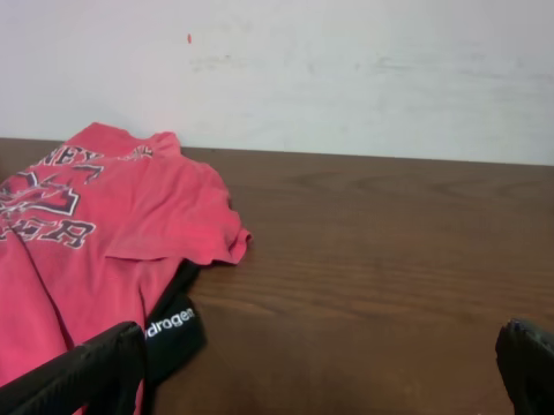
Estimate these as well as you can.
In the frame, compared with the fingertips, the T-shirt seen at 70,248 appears higher.
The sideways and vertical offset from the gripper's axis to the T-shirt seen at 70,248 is 23 cm to the left and 11 cm down.
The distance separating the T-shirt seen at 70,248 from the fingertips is 33 cm.
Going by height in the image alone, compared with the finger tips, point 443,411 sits lower.
